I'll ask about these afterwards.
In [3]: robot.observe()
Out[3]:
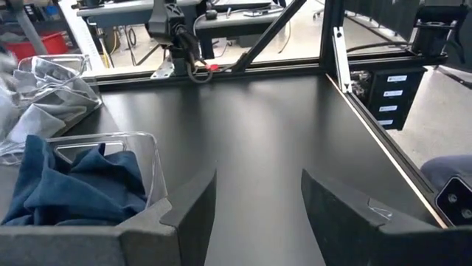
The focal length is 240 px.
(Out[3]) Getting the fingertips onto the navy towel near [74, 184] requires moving 13.7cm to the left, 4.3cm down and 6.2cm forward.
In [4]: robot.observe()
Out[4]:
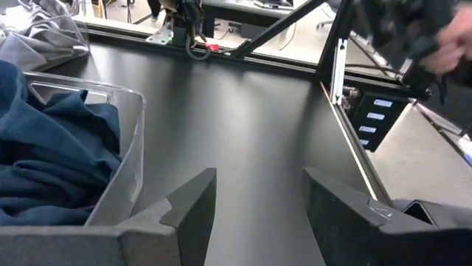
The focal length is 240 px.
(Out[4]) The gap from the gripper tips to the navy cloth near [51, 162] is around 16.4cm.
